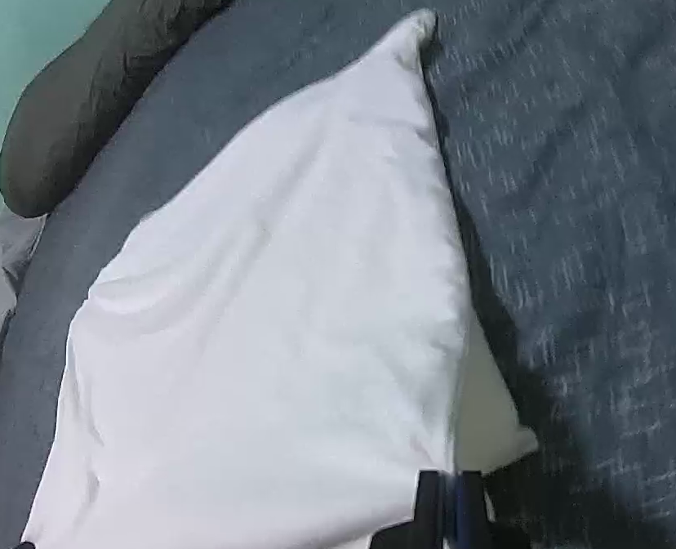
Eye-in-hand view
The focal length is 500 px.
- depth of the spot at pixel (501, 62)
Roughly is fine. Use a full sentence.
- The distance between the lens and the spot at pixel (501, 62) is 25 cm.
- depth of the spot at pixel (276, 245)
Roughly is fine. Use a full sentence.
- The distance between the lens and the spot at pixel (276, 245) is 30 cm.
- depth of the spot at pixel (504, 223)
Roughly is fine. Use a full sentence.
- The distance between the lens and the spot at pixel (504, 223) is 20 cm.
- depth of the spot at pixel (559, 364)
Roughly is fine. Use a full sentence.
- The distance between the lens and the spot at pixel (559, 364) is 16 cm.
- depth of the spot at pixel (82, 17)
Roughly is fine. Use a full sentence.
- The distance between the lens and the spot at pixel (82, 17) is 102 cm.
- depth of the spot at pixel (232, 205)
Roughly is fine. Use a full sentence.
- The distance between the lens and the spot at pixel (232, 205) is 37 cm.
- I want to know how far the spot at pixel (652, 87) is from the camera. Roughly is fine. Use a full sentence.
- The range from the camera to the spot at pixel (652, 87) is 18 cm.
